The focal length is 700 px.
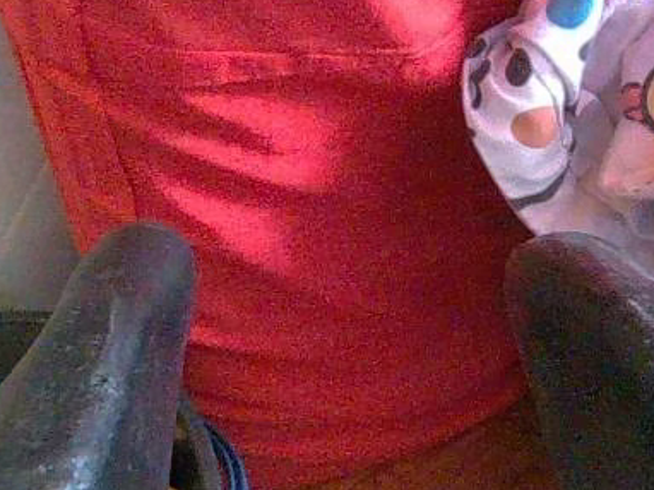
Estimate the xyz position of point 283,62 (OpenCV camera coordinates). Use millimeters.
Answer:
(-21, -87, 327)

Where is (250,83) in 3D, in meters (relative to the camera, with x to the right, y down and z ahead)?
(-0.038, -0.078, 0.333)

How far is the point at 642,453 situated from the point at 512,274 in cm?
4.0

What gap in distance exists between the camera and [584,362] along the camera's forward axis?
0.082 meters

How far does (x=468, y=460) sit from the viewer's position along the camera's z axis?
0.687 meters

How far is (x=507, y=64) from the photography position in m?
0.389

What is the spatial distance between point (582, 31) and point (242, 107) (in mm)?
193

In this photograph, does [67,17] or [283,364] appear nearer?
[67,17]

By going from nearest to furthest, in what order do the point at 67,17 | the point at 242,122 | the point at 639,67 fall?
1. the point at 67,17
2. the point at 242,122
3. the point at 639,67

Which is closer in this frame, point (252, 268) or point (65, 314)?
point (65, 314)

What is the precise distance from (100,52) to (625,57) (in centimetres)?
29.7

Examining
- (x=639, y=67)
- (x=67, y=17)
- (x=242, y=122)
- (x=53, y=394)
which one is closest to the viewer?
(x=53, y=394)

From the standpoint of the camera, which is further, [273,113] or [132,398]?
[273,113]

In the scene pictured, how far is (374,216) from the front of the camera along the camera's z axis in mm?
449

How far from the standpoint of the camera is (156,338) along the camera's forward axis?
75 mm

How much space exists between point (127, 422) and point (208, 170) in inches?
12.31

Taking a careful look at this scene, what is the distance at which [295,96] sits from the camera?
354 millimetres

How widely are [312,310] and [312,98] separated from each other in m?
0.172

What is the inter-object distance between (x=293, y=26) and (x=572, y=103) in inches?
7.01

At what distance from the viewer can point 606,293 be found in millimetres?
81

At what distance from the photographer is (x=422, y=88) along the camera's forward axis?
0.393 meters

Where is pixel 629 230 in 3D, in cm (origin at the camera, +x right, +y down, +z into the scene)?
(17.6, -0.8, 40.9)

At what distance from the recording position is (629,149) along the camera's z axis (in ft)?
1.261
